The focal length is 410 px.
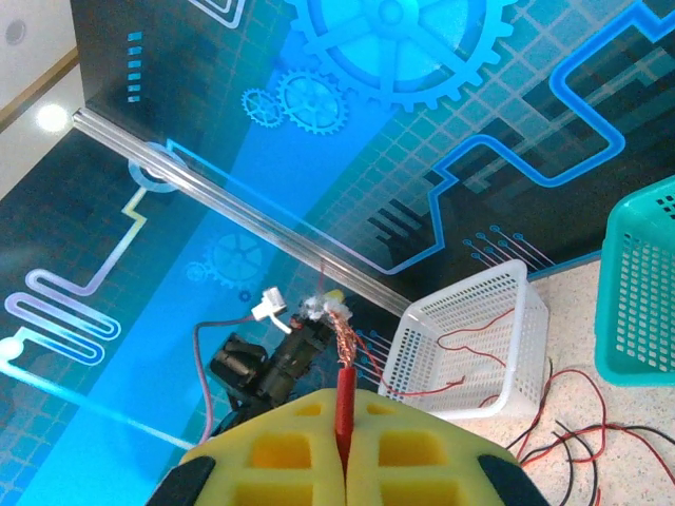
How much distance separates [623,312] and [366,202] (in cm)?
47.8

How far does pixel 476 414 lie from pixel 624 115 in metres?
0.428

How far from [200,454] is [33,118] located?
124.44 inches

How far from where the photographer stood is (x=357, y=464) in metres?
0.061

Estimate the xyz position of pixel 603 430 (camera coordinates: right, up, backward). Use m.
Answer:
(0.330, -0.216, -0.508)

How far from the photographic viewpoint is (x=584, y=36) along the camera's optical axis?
445 millimetres

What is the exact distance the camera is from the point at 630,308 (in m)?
0.482

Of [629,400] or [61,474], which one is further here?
[61,474]

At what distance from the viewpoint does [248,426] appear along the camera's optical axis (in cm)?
7.3

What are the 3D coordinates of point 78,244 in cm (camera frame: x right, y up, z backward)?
(-53.1, 2.7, -83.5)

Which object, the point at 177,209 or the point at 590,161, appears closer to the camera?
the point at 590,161

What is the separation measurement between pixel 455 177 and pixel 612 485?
46.5 centimetres

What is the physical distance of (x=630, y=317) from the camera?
1.565 feet

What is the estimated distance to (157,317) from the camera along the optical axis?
0.858m

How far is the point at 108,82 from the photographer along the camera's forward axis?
802 millimetres

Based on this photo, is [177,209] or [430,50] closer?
[430,50]

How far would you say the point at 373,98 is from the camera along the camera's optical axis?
61.6 centimetres
